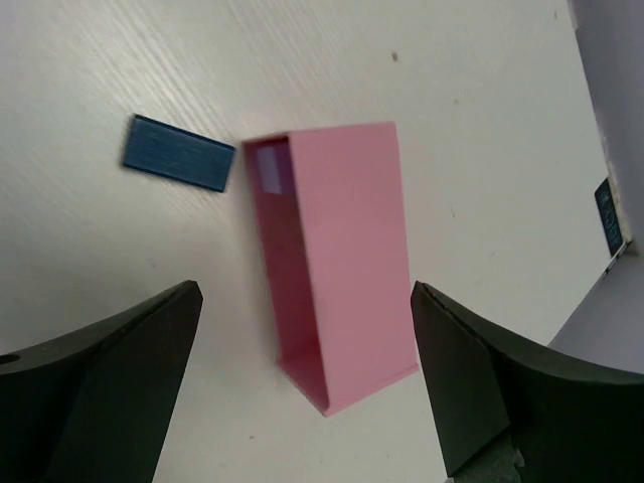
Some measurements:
**Question:** Looking at this photo, what's the depth of the spot at (189, 305), in centimeters?
**Answer:** 13.9 cm

**Question:** Need the farther of the spot at (558, 177) and the blue brick at (179, 153) from the camera.
**Answer:** the spot at (558, 177)

**Question:** Estimate how far from the lens the pink tray at (337, 252) is. Answer in centimeters.
**Answer:** 22.0 cm

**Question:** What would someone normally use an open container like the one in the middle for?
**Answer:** An open container like that is normally used for holding or storing small items.

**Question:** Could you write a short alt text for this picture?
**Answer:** Two dark gripper fingers reach toward an open pink box on a pale surface, with a small dark blue block beside it.

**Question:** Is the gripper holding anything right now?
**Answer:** No, its two dark fingers are open and nothing is held between them.

